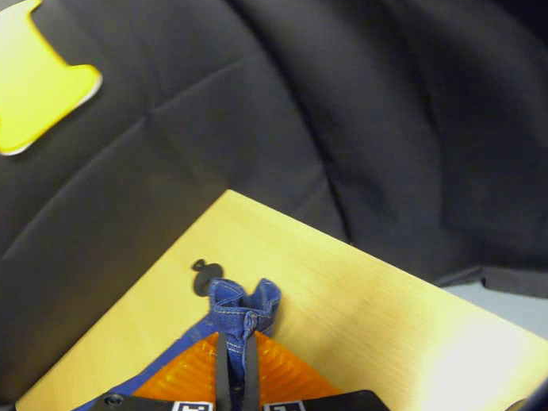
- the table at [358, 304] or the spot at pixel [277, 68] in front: the table at [358, 304]
